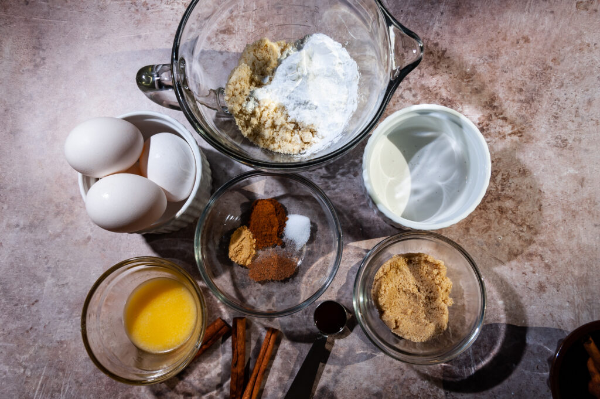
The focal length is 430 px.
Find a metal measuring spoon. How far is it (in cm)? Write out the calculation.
Pixel: (309, 367)
Endpoints: (296, 398), (337, 303)
Size in pixels = sqrt((337 - 296)^2 + (398 - 303)^2) = 103 px
Real size ≈ 8.1 cm
Depth = focal length * real size / size in pixels = 430 * 8.1 / 103 = 33.8 cm
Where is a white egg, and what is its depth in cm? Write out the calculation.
Pixel: (125, 203)
Endpoints: (85, 203), (166, 202)
Size in pixels = sqrt((166 - 85)^2 + (203 - 202)^2) = 81 px
Real size ≈ 5.2 cm
Depth = focal length * real size / size in pixels = 430 * 5.2 / 81 = 27.6 cm
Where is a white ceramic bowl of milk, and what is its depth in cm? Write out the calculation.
Pixel: (426, 167)
Endpoints: (366, 188), (487, 146)
Size in pixels = sqrt((487 - 366)^2 + (188 - 146)^2) = 128 px
Real size ≈ 9.9 cm
Depth = focal length * real size / size in pixels = 430 * 9.9 / 128 = 33.3 cm
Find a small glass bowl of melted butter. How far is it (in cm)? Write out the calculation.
Pixel: (143, 321)
Endpoints: (108, 375), (178, 266)
Size in pixels = sqrt((178 - 108)^2 + (375 - 266)^2) = 130 px
Real size ≈ 9.8 cm
Depth = focal length * real size / size in pixels = 430 * 9.8 / 130 = 32.4 cm
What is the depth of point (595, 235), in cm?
34.1
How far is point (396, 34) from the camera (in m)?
0.261
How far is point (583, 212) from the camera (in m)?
0.342
